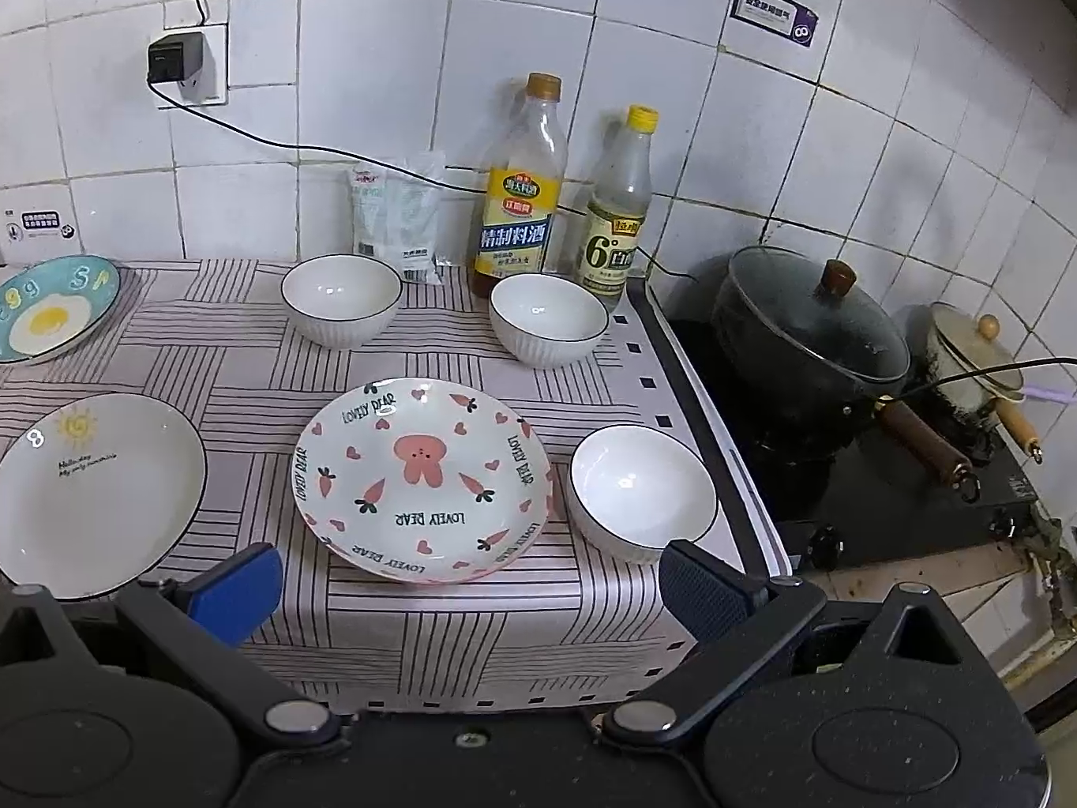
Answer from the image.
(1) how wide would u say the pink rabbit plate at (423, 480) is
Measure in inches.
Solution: roughly 7.9 in
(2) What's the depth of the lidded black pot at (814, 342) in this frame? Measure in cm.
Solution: Close to 56.4 cm.
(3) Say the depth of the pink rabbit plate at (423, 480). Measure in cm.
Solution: About 47.2 cm.
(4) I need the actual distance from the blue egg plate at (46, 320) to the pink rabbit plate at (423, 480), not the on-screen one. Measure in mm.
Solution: approx 494 mm
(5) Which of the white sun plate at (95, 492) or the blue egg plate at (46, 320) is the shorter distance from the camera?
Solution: The white sun plate, it seems.
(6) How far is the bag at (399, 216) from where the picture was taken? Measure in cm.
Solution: 61.9 cm, roughly.
